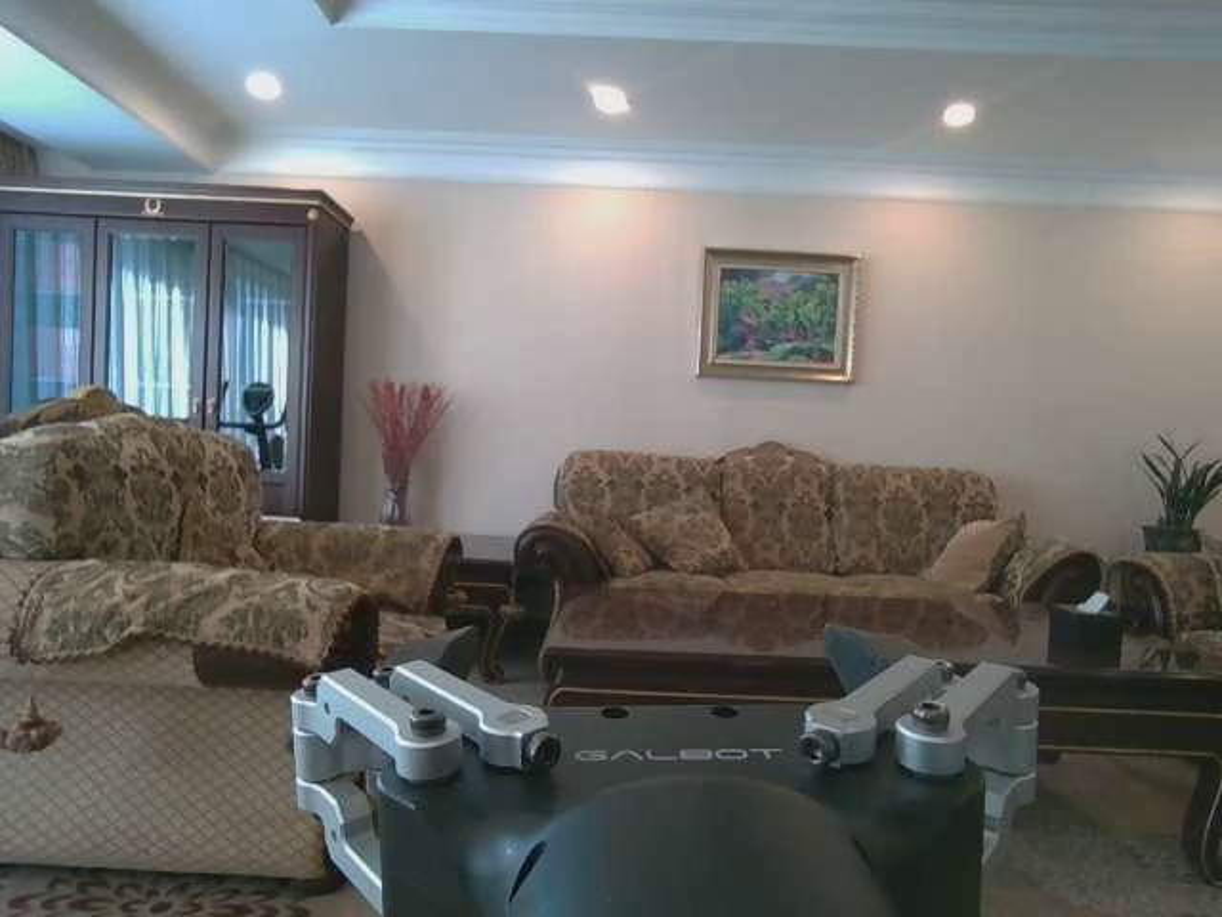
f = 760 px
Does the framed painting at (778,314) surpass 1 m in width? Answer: No.
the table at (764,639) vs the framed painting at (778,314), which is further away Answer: The framed painting.
